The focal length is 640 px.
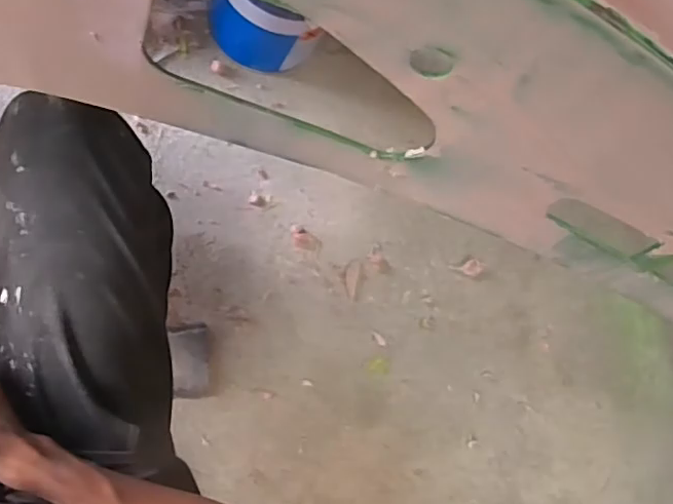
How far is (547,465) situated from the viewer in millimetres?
980

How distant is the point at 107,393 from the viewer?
0.430 metres

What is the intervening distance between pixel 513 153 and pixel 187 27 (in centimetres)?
67.8

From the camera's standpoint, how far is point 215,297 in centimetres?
80.8

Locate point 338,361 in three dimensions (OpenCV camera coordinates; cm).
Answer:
(0.6, 14.5, 85.4)

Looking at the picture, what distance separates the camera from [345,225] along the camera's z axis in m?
0.886

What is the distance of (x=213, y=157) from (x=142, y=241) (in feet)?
1.229

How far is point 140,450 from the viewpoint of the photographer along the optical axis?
0.439 metres

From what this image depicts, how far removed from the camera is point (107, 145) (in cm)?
49.6

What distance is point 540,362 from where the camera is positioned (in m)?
0.999

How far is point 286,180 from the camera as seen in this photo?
2.826 ft

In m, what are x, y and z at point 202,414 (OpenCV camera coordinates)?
(-0.165, 0.208, 0.780)

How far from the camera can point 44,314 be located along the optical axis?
427 mm

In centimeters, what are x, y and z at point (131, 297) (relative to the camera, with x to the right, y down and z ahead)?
(-15.4, 3.4, 45.8)
